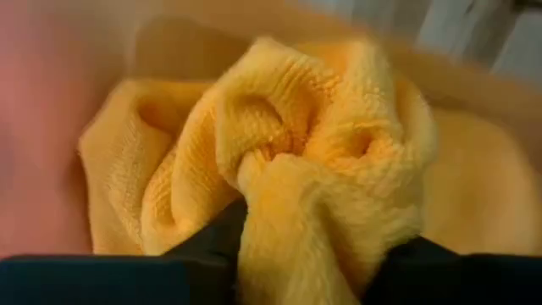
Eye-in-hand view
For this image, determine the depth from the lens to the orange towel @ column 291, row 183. ~6 cm.
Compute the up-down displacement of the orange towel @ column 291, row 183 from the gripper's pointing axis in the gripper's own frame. Up by 3 cm.
